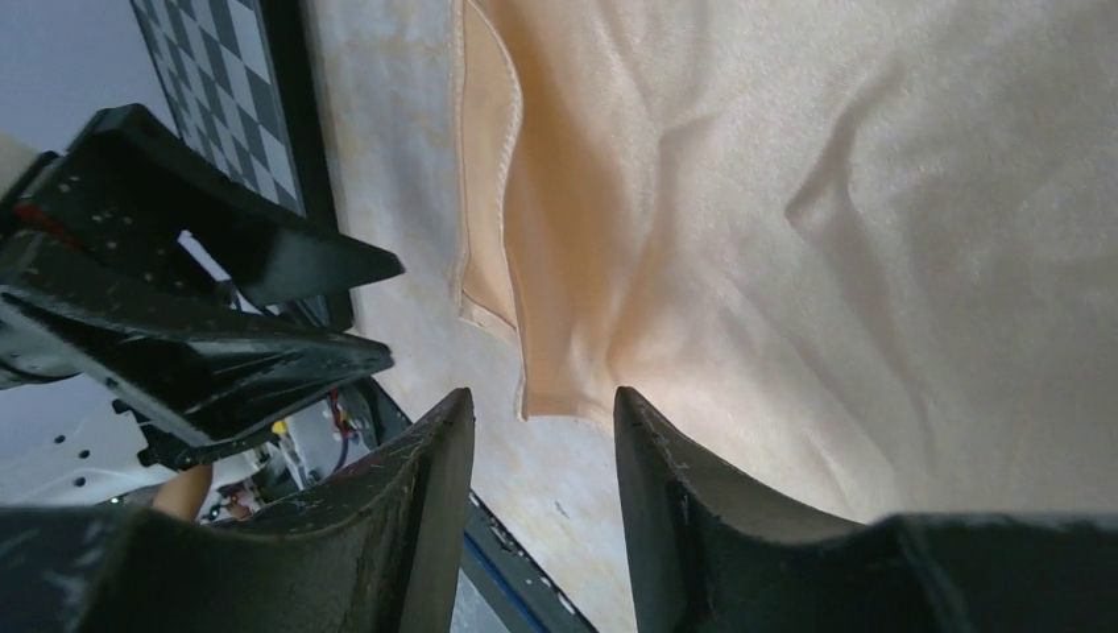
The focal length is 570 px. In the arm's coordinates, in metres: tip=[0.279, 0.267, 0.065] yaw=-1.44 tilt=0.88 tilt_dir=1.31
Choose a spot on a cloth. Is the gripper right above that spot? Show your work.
Cloth: pixel (790, 190)
Spot straight below the gripper: (667, 328)
Gap right in the picture ≈ 0.029 m
Gap up in the picture ≈ 0.054 m
Picture right, in the arm's axes = (cos(yaw), sin(yaw)) = (cos(-1.44), sin(-1.44)) = (0.130, -0.991)
Picture up, in the arm's axes = (-sin(yaw), cos(yaw)) = (0.991, 0.130)
Move = gap right × picture right + gap up × picture up = 0.029 × (0.130, -0.991) + 0.054 × (0.991, 0.130) = (0.057, -0.022) m
Goal = tip + move = (0.279, 0.267) + (0.057, -0.022) = (0.336, 0.245) m
Length of the move = √(0.057² + (-0.022)²) = 0.061 m
Lined up (within 0.02 m)? 0.061 ≥ 0.02, so no
